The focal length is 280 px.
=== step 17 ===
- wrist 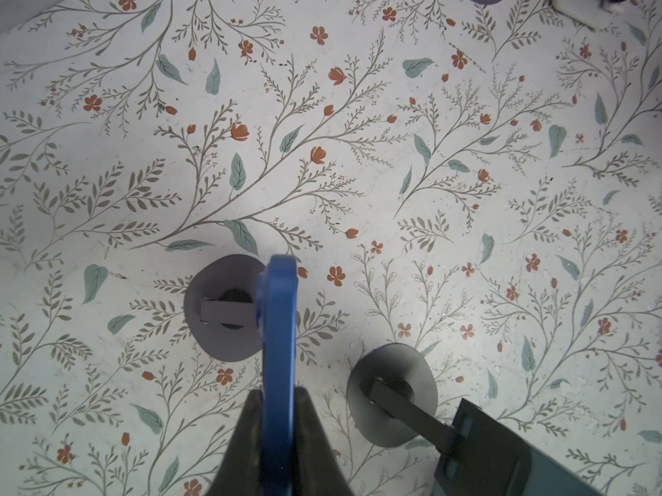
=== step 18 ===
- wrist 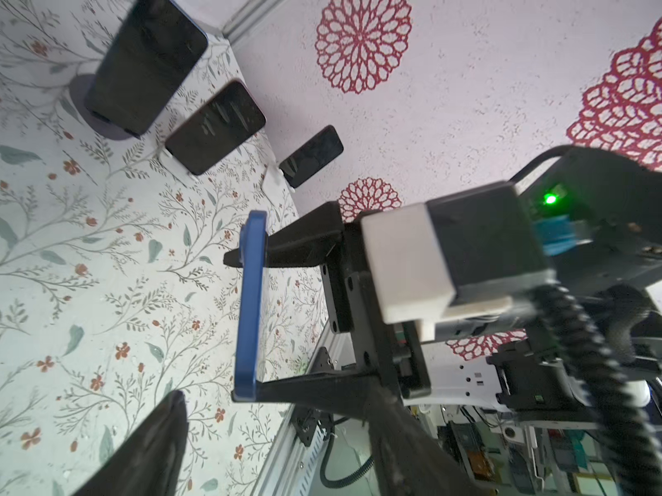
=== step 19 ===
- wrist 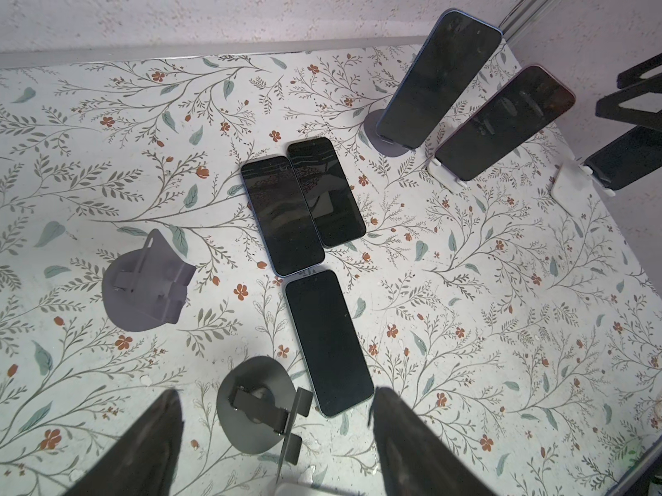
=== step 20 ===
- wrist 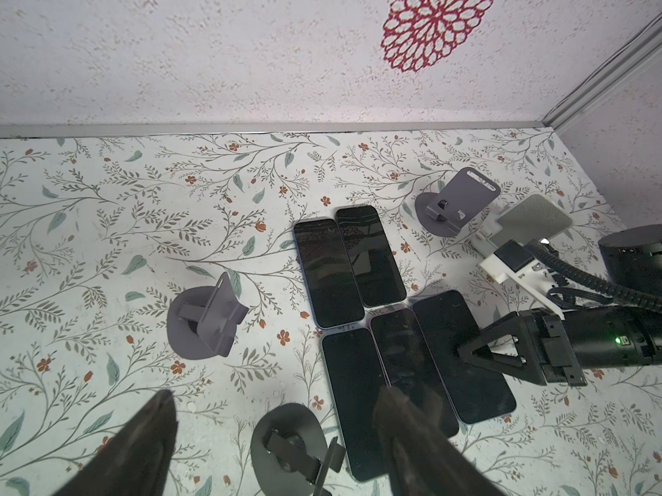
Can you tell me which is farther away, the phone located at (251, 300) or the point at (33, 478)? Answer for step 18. point at (33, 478)
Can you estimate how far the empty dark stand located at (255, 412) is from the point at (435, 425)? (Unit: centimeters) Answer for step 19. 21.3
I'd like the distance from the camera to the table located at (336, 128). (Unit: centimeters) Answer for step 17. 26.2
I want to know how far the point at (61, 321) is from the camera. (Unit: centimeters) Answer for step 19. 22.9
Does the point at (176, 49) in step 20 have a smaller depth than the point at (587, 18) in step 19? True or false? True.
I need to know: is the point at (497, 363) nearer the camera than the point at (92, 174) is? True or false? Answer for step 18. False.
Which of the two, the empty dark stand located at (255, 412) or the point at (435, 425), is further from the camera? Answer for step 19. empty dark stand located at (255, 412)
